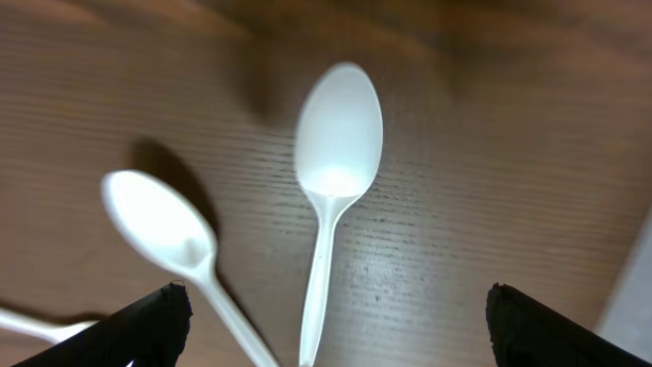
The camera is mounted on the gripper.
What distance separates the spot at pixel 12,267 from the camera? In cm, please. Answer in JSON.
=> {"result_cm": 19.0}
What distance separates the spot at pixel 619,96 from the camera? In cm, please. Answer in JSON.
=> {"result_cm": 13.3}
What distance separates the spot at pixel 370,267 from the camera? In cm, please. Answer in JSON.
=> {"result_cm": 17.4}
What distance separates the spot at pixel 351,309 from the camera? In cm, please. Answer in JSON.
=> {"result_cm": 18.6}
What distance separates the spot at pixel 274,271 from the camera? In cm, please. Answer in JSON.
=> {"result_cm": 17.9}
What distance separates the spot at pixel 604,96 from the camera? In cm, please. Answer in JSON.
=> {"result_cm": 13.3}
